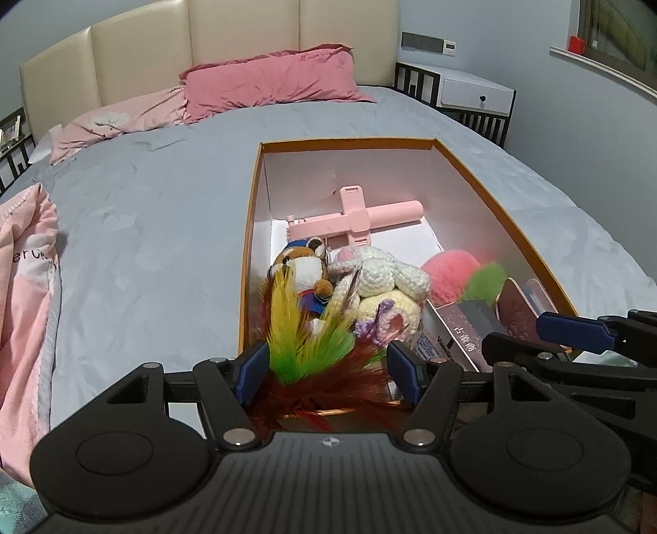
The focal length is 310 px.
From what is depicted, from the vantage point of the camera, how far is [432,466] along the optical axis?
0.162 feet

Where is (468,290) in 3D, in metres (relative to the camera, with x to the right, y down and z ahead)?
(0.114, 0.013, 0.232)

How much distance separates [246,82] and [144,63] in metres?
0.514

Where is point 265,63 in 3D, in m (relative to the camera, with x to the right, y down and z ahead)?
(-0.243, -0.814, 0.961)

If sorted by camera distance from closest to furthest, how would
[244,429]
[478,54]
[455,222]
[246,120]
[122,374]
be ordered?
[244,429] < [122,374] < [455,222] < [246,120] < [478,54]

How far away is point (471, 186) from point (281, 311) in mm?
223

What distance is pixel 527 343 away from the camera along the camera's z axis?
0.389 ft

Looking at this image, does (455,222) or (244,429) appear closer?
(244,429)

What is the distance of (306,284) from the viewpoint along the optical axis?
241mm

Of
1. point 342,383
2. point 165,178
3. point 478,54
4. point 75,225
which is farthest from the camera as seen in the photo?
point 478,54

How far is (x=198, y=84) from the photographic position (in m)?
0.906

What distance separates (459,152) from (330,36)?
2.910 feet

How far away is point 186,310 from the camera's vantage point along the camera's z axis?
29.7 centimetres

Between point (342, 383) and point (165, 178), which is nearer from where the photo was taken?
point (342, 383)

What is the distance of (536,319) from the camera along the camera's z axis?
0.547 feet

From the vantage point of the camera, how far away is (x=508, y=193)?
0.503 metres

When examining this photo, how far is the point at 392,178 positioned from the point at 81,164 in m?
0.918

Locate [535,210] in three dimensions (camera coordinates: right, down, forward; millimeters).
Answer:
(381, -118, 462)

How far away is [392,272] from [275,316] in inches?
4.07

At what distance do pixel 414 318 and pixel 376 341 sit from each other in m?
0.039

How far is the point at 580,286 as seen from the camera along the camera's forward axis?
32.4cm

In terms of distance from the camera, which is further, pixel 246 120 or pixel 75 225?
pixel 246 120

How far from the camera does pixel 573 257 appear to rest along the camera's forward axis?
36.8 centimetres
